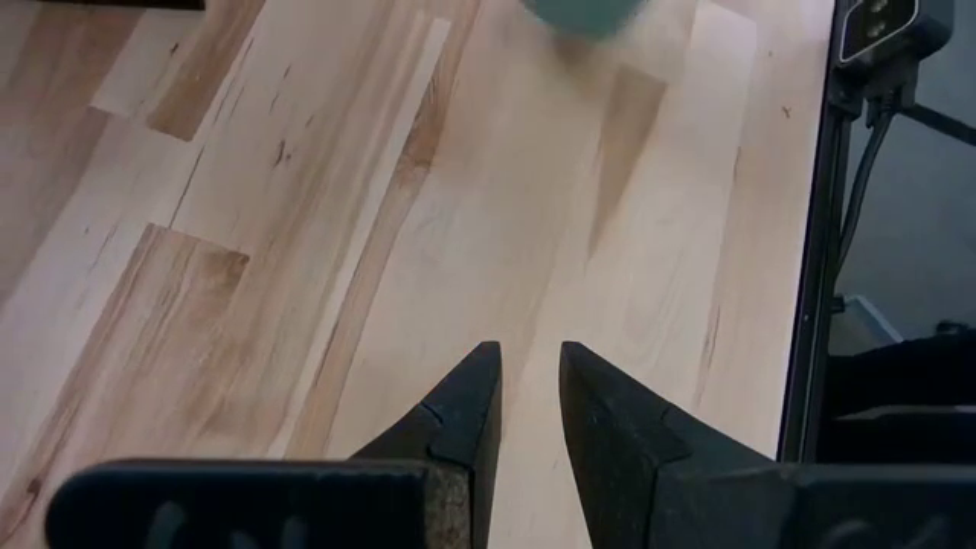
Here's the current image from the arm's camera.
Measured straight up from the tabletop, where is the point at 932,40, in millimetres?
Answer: 52 mm.
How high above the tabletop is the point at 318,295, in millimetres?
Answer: 0 mm.
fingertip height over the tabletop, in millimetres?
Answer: 121 mm.
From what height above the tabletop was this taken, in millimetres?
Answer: 228 mm.
